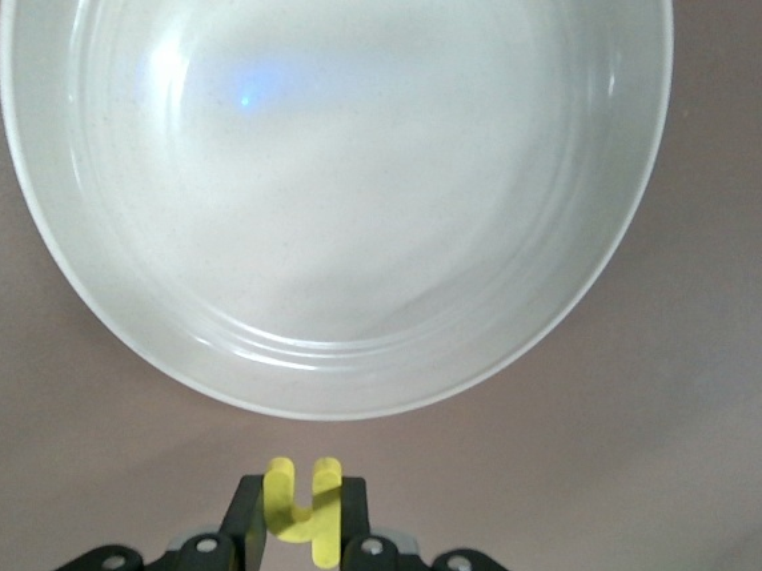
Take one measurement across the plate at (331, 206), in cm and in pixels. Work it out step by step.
Physical size ~ 19.4 cm
Opposite edges: (31, 210), (633, 210)
Apparent size = 633 - 31 = 602 px
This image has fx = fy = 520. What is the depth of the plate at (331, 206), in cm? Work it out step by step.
Depth = focal length * physical size / apparent size = 520 * 19.4 / 602 = 16.8 cm
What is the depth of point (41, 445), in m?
0.209
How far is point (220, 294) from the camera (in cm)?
18.7
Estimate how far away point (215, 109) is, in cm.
16.2
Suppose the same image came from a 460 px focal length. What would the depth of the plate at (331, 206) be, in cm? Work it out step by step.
Depth = focal length * physical size / apparent size = 460 * 19.4 / 602 = 14.8 cm
